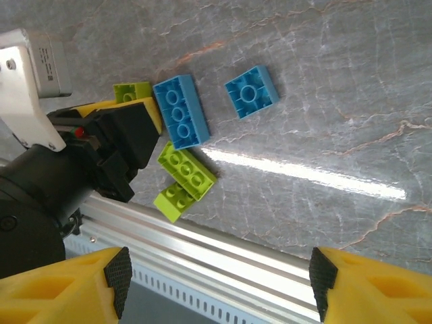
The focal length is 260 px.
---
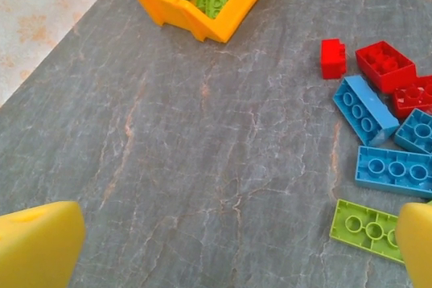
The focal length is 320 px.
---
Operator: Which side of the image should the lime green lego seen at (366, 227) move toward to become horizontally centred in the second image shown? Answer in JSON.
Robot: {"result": "left"}
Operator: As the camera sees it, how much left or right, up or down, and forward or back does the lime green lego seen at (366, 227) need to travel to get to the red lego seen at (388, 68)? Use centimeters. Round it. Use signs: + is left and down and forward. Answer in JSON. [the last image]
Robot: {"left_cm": -4, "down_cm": -13, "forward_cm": 4}
